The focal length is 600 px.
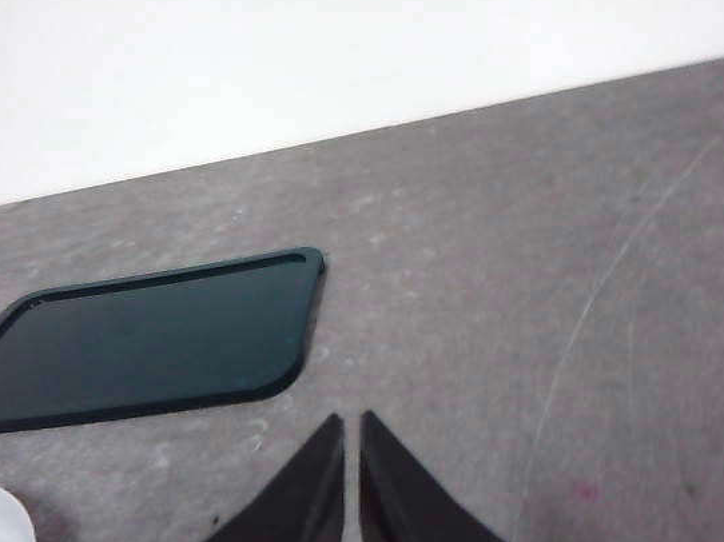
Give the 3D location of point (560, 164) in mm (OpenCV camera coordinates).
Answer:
(164, -88, 506)

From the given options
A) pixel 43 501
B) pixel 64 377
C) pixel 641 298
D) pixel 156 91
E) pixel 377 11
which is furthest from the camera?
pixel 156 91

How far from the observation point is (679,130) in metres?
0.512

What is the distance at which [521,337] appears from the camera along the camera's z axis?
32.8 centimetres

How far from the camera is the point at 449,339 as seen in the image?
34.0cm

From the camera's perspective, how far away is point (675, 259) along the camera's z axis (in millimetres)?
359

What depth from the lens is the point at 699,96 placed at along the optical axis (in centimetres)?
56.7

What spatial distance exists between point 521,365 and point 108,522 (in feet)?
0.703

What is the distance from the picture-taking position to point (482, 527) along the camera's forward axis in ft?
0.260

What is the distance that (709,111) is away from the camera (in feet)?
1.742

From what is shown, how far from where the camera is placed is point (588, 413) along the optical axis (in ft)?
0.893

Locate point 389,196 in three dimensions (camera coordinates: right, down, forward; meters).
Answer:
(0.024, -0.065, 0.529)

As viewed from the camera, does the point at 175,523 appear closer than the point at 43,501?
Yes

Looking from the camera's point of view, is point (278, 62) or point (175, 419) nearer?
point (175, 419)

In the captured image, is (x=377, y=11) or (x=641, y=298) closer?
(x=641, y=298)

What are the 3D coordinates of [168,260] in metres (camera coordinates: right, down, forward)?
(-0.166, -0.009, 0.517)

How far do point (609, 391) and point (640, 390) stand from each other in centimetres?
1.3

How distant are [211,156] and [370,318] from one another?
1.424 feet

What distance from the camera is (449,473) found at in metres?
0.261

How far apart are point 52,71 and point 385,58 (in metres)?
0.378

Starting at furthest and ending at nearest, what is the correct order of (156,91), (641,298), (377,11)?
(156,91)
(377,11)
(641,298)

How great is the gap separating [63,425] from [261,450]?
135 millimetres

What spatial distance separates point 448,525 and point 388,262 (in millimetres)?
354
